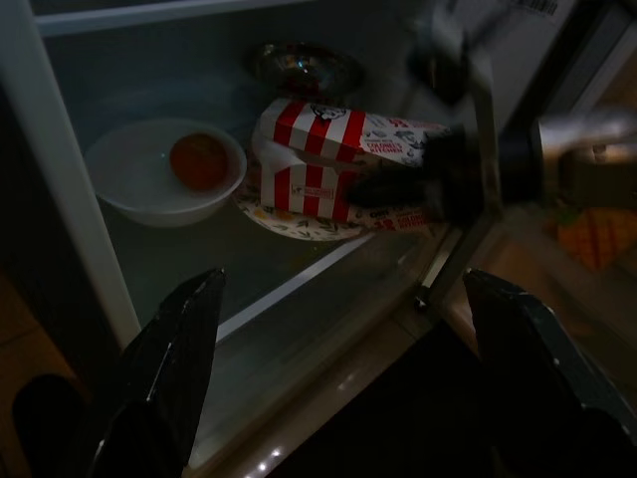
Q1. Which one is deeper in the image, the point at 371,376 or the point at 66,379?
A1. The point at 371,376

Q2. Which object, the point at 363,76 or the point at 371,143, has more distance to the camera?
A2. The point at 363,76

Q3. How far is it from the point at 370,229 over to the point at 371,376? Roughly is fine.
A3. 34cm

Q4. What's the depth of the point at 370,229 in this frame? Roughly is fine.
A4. 44cm

